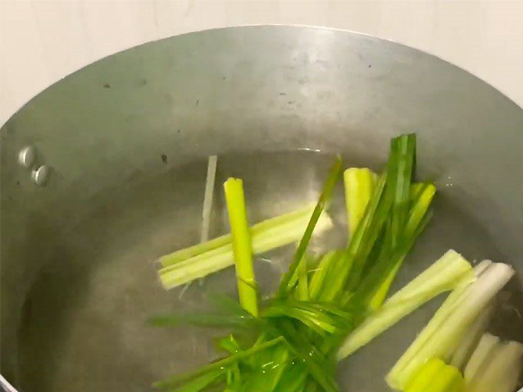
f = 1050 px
How much distance separates the camera from the pale yellow-green stem seen at (241,244)? Tell me briefly.
Answer:
Approximately 20.9 in.
What depth does the camera see the point at (513,67) at? Tell me briefly.
Answer:
Somewhere near 22.4 in.
What distance is the point at (286,226) from the camera at? Tell me briefly.
Answer:
Somewhere near 21.4 in.
how far away is the point at (10,253) from the camera in this shot
Tell me briefly.
Answer:
Somewhere near 19.6 in.
What's the spatial distance between the point at (10,253) and the pale yellow-green stem seen at (241,244)? Answer in a sentence.
Answer:
It comes to 4.4 in.
Find the real distance, not the image one, between the point at (447,270) and the point at (286,226). Answer in a sentence.
Answer:
The distance is about 3.4 in.
